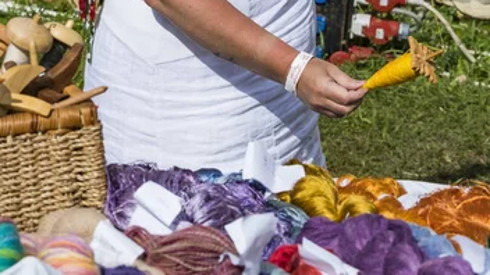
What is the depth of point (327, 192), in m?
4.486
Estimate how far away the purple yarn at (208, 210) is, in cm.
441.1
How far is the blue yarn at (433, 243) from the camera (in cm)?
431.7
